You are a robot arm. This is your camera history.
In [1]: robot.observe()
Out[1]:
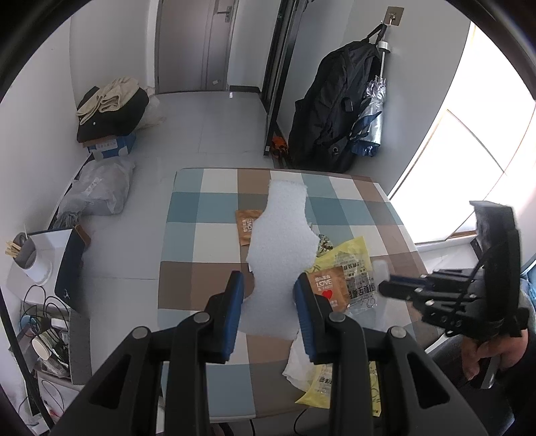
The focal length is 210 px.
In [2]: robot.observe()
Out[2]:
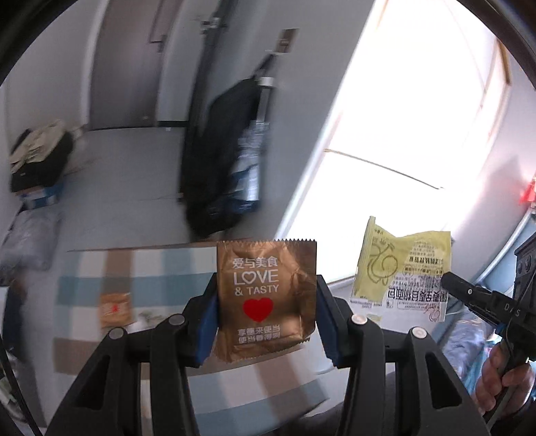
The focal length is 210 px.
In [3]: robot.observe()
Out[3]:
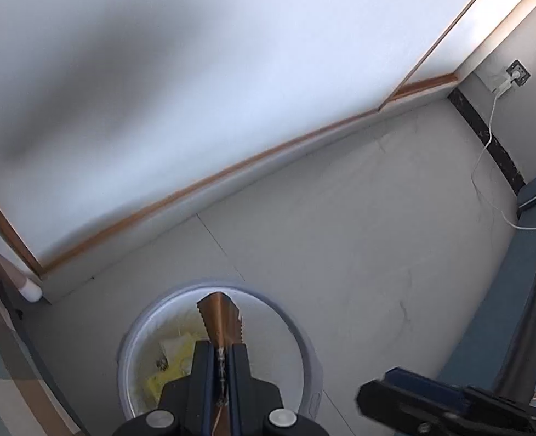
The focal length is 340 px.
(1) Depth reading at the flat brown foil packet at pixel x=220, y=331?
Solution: Around 4.6 inches.
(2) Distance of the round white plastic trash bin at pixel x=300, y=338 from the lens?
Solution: Around 13.5 inches.
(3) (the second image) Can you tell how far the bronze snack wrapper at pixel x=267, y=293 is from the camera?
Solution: Around 3.7 inches.
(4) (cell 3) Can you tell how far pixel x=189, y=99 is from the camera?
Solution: About 12.5 inches from the camera.
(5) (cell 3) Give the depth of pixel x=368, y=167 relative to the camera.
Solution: It's roughly 33.6 inches from the lens.
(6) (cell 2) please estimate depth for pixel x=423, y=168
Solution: That's 21.5 inches.
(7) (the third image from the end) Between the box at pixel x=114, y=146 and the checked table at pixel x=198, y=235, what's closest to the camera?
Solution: The checked table is closest.
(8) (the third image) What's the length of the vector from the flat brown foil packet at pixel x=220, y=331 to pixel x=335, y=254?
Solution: roughly 23.6 inches
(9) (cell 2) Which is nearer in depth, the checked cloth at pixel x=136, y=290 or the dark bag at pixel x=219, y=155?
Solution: The checked cloth.
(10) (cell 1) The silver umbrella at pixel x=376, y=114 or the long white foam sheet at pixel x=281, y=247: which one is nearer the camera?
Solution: Closer: the long white foam sheet
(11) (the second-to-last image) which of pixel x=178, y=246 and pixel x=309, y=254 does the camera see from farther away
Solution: I'd go with pixel x=178, y=246.
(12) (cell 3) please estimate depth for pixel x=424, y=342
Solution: Somewhere near 26.8 inches.
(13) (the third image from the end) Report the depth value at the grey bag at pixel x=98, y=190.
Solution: Roughly 25.3 inches.
